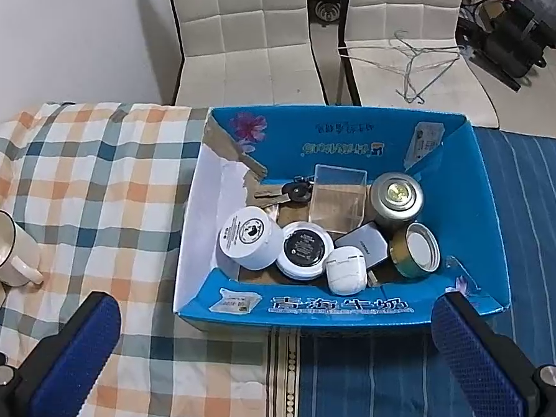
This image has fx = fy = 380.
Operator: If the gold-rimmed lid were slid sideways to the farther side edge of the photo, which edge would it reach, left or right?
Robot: Left.
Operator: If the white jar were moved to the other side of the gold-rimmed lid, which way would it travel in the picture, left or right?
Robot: Right.
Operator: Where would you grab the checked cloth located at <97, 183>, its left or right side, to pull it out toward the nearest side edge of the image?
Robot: Left.
